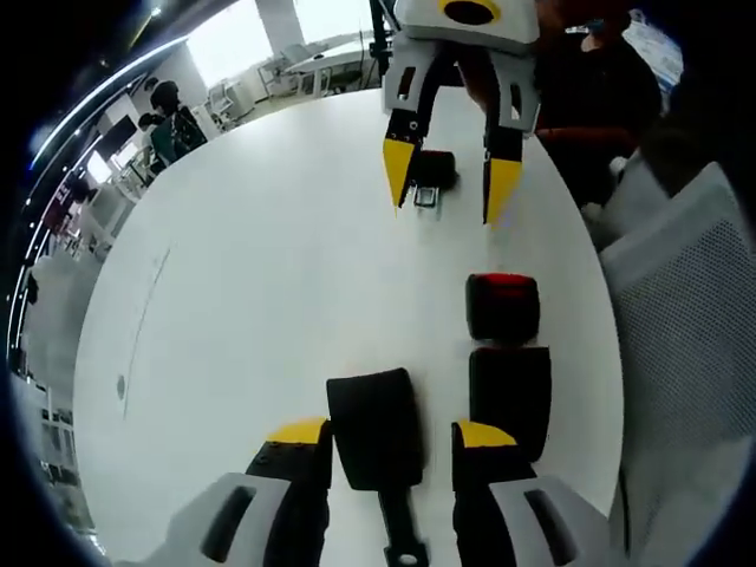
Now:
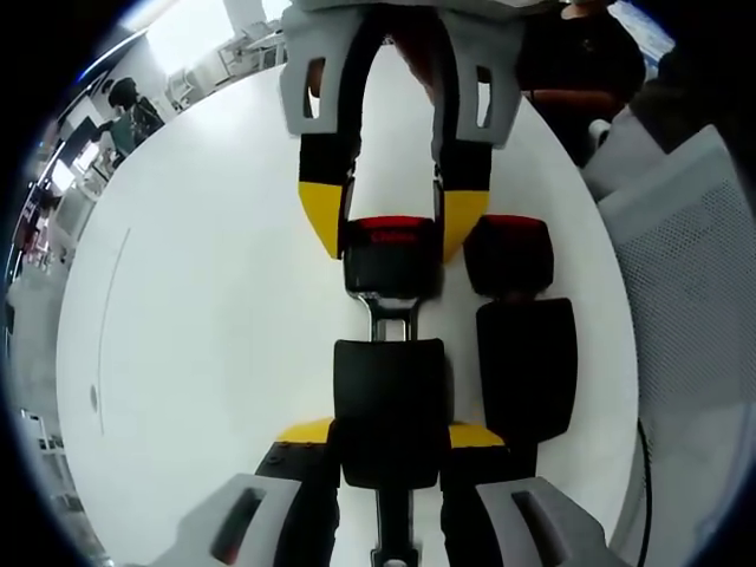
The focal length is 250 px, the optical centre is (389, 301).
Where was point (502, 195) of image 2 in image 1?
[507, 251]
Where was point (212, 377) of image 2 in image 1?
[244, 386]
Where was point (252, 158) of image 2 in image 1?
[291, 200]
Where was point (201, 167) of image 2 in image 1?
[244, 199]
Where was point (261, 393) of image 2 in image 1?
[286, 405]
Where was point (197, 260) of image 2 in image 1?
[239, 287]
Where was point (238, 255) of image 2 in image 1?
[276, 289]
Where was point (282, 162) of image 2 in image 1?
[318, 208]
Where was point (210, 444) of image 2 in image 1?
[234, 442]
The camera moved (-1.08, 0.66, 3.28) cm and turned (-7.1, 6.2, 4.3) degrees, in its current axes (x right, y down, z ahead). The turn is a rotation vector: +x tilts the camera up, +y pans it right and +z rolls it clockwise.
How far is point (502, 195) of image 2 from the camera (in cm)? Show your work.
In image 1: (507, 251)
Lens distortion: too large to triangulate
Estimated depth ≈ 16.4 cm
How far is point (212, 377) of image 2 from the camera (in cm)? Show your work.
In image 1: (244, 386)
Lens distortion: too large to triangulate
Estimated depth ≈ 13.4 cm
